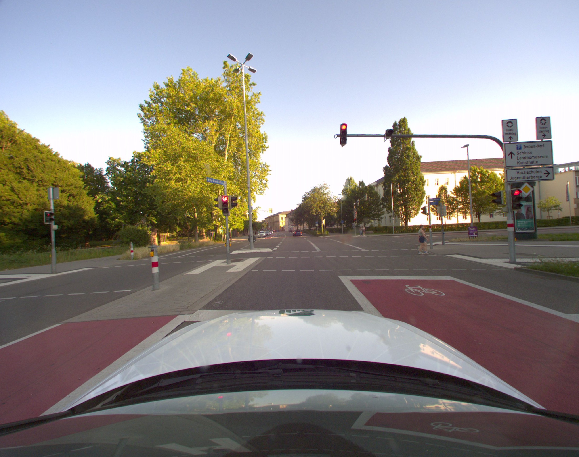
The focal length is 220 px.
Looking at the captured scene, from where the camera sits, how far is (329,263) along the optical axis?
9582mm

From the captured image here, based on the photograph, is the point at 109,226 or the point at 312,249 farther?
the point at 109,226

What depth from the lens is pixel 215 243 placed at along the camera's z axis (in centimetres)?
3078

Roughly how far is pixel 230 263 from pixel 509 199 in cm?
2203

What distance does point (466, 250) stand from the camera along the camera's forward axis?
42.2 feet

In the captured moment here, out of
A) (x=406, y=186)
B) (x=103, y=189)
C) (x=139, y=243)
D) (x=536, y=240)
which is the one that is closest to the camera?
(x=536, y=240)

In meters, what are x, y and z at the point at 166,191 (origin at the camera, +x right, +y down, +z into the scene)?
(-14.22, -3.97, 24.21)

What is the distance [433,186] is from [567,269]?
2064 inches

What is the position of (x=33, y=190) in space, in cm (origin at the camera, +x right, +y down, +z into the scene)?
(-2936, -405, 2442)

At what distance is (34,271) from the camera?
12.0 meters

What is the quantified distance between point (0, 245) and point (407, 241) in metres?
42.4

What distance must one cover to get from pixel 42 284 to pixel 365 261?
516 inches

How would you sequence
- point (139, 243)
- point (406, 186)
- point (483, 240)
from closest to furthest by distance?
point (483, 240) → point (139, 243) → point (406, 186)

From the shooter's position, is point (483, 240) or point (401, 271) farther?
point (483, 240)

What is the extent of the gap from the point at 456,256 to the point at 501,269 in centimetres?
331

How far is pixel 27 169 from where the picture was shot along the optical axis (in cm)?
2601

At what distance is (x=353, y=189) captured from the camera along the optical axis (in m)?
47.0

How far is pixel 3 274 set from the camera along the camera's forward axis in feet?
37.2

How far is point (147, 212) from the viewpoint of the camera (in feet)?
137

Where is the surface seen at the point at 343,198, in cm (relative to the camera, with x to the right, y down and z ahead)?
(1257, -722, 5452)

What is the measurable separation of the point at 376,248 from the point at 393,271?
9.03 metres

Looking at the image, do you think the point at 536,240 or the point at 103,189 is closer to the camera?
the point at 536,240

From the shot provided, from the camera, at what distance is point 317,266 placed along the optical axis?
8.76 metres
